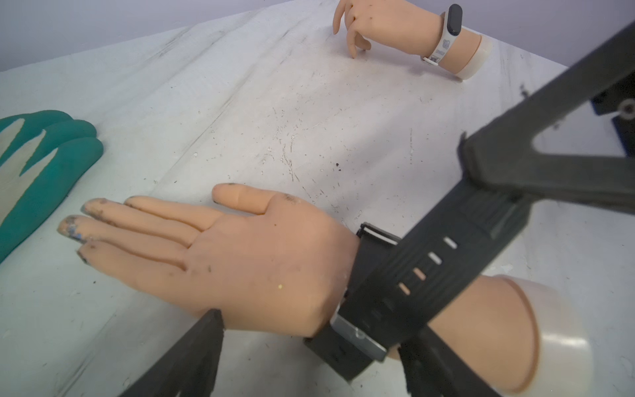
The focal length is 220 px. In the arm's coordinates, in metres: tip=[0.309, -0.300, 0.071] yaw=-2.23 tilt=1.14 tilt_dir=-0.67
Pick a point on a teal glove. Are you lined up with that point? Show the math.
Teal glove: at (51, 146)
Going straight down, the gripper lands at: (312, 322)
Offset right in the picture ≈ -0.217 m
Offset up in the picture ≈ 0.125 m
Picture right, in the arm's axes = (cos(yaw), sin(yaw)) = (cos(-2.23), sin(-2.23)) = (-0.612, -0.790)
Picture up, in the arm's axes = (-sin(yaw), cos(yaw)) = (0.790, -0.612)
Move = offset right * picture right + offset up * picture up = -0.217 * (-0.612, -0.790) + 0.125 * (0.790, -0.612) = (0.232, 0.095) m
Goal = tip + move = (0.309, -0.300) + (0.232, 0.095) = (0.541, -0.205) m
Distance to move = sqrt(0.232^2 + 0.095^2) = 0.251 m
Lined up (within 0.02 m)? 0.251 >= 0.02, so no
